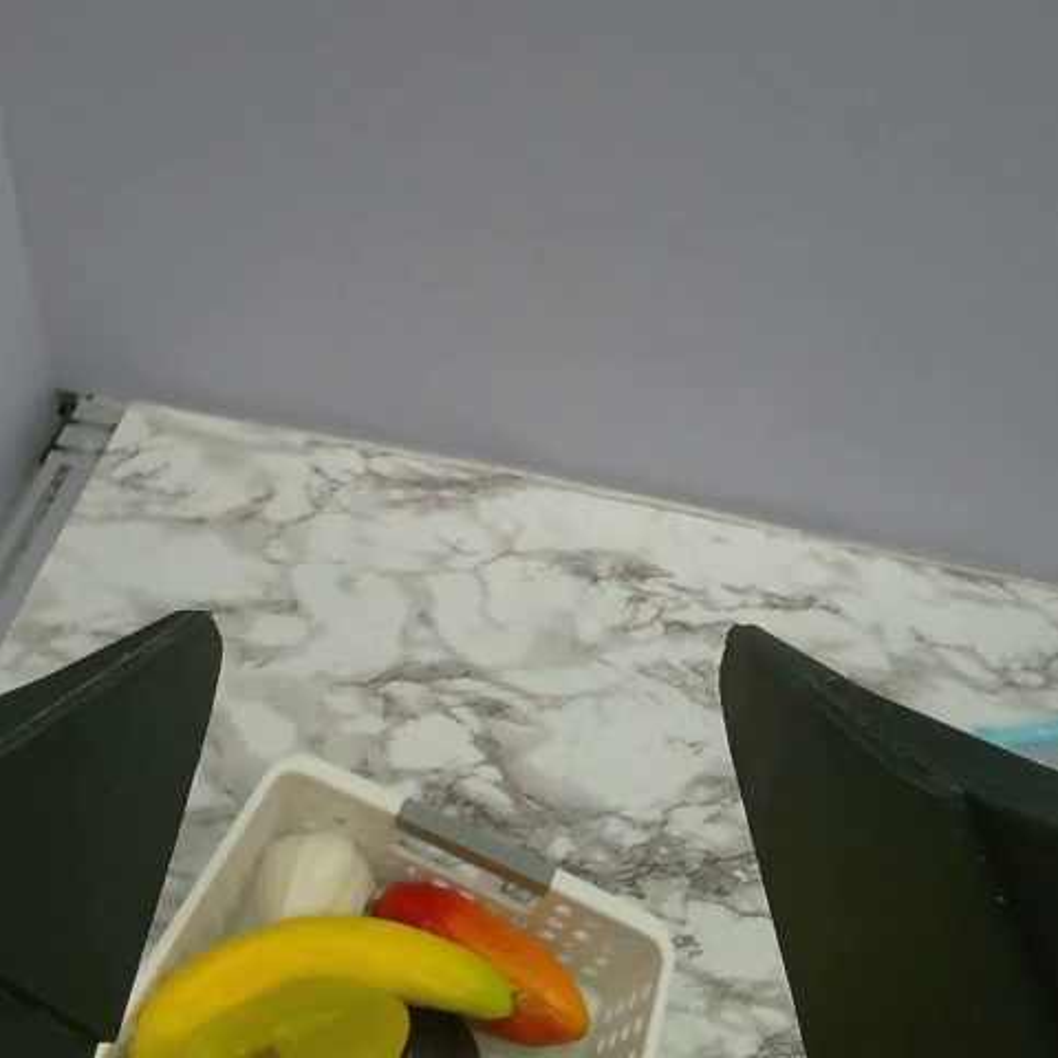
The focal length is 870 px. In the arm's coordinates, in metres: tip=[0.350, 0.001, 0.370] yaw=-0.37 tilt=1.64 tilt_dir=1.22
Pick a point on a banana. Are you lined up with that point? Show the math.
Banana: at (318, 970)
Where the gripper would land if lowered straight down: (327, 1035)
Gap right in the image ≈ -0.006 m
Gap up in the image ≈ 0.026 m
Image right, in the arm's axes = (cos(yaw), sin(yaw)) = (cos(-0.37), sin(-0.37)) = (0.932, -0.362)
Image up, in the arm's axes = (-sin(yaw), cos(yaw)) = (0.362, 0.932)
Move = gap right × image right + gap up × image up = -0.006 × (0.932, -0.362) + 0.026 × (0.362, 0.932) = (0.004, 0.026) m
Target = tip + move = (0.350, 0.001) + (0.004, 0.026) = (0.354, 0.027) m
Length of the move = √(0.004² + 0.026²) = 0.026 m
Lined up (within 0.02 m)? 0.026 ≥ 0.02, so no
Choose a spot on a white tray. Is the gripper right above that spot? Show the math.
White tray: at (635, 937)
Where the gripper would land if lowered straight down: (327, 1035)
Gap right in the image ≈ 0.138 m
Gap up in the image ≈ 0.056 m
Image right, in the arm's axes = (cos(yaw), sin(yaw)) = (cos(-0.37), sin(-0.37)) = (0.932, -0.362)
Image up, in the arm's axes = (-sin(yaw), cos(yaw)) = (0.362, 0.932)
Move = gap right × image right + gap up × image up = 0.138 × (0.932, -0.362) + 0.056 × (0.362, 0.932) = (0.149, 0.002) m
Target = tip + move = (0.350, 0.001) + (0.149, 0.002) = (0.499, 0.003) m
Length of the move = √(0.149² + 0.002²) = 0.149 m
Lined up (within 0.02 m)? 0.149 ≥ 0.02, so no
